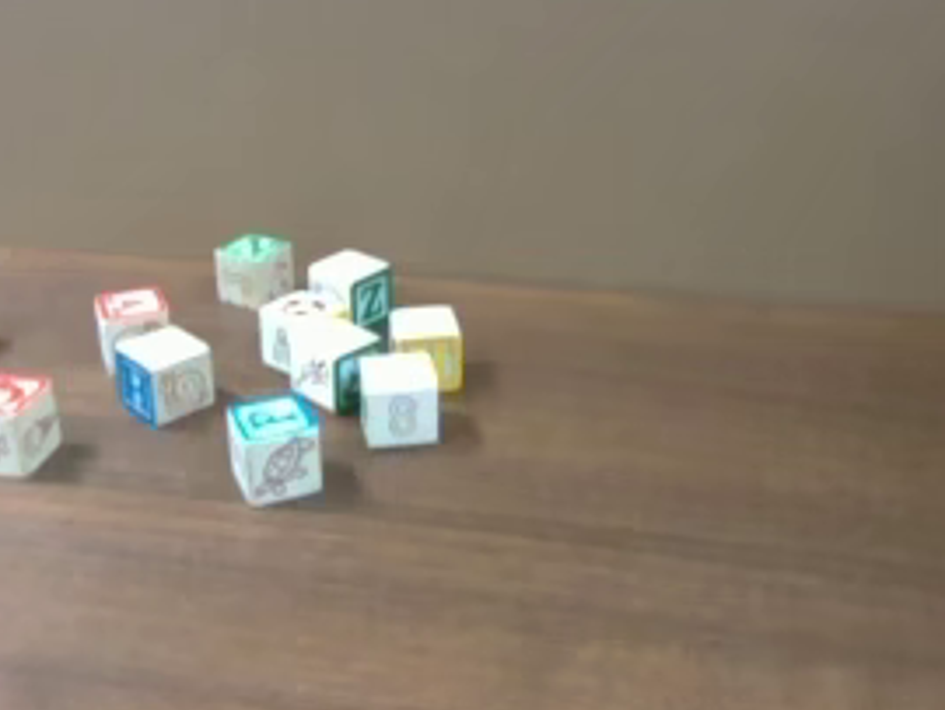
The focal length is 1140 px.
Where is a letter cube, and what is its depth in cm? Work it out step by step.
Position in the image: (267, 424)
Opposite edges: (267, 401), (283, 497)
Size in the image = √((283 - 267)² + (497 - 401)²) = 97 px
Actual size ≈ 3.8 cm
Distance from the camera = focal length × actual size / size in the image = 1140 × 3.8 / 97 = 44.7 cm
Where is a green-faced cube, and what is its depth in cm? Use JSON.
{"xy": [355, 278], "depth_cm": 55.4}
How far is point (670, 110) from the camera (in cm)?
59.7
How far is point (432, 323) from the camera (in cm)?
51.0
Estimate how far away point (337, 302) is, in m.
0.54
